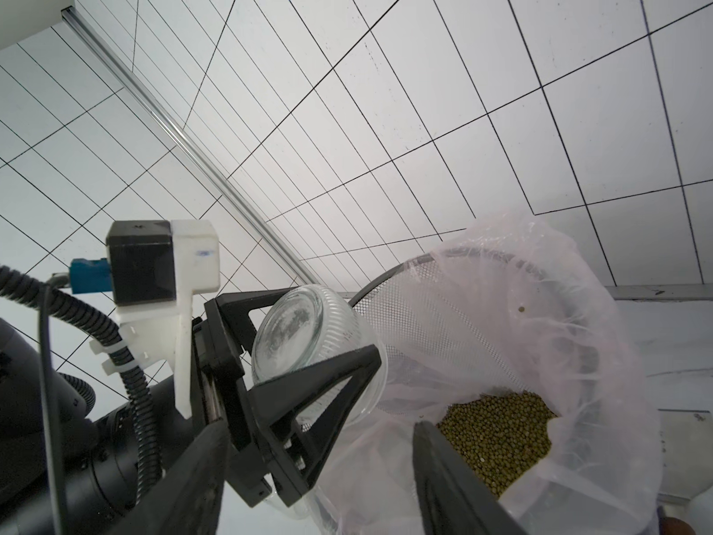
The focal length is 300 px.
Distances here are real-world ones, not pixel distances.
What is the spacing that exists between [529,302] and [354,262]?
22.98 inches

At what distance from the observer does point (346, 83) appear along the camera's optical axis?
1.485 feet

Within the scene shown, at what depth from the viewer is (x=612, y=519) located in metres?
0.139

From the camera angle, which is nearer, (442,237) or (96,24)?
(442,237)

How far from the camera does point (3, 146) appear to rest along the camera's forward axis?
1.737 feet

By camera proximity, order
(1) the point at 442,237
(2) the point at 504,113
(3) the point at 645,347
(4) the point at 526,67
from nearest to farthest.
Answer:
(4) the point at 526,67, (2) the point at 504,113, (3) the point at 645,347, (1) the point at 442,237

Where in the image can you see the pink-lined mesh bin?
[458, 286]

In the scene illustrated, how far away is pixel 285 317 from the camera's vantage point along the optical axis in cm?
21.1

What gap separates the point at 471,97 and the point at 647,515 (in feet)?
1.268

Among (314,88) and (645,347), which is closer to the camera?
(645,347)

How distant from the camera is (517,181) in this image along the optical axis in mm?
444

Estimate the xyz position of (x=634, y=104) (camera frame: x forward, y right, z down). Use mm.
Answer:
(332, 269, -150)

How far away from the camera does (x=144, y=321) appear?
0.134 m

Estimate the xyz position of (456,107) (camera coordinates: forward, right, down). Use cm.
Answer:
(40.8, 12.6, -19.4)

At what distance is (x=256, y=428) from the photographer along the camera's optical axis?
0.467ft

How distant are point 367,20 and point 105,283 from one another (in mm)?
412

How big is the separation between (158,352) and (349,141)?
0.464 metres

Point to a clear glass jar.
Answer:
(310,342)

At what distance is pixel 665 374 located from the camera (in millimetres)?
389
